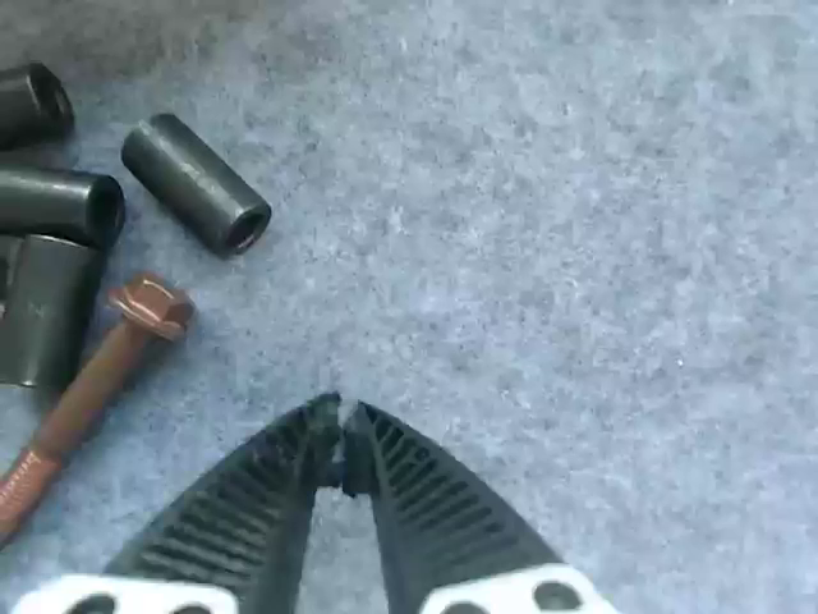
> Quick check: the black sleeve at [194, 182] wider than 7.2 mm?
Yep
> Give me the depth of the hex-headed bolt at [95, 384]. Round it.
I'd estimate 13 cm.
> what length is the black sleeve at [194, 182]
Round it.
around 4 cm
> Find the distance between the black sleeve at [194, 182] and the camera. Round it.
Maybe 13 cm.
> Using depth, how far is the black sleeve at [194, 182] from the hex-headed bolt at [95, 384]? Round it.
Looks like 5 cm.
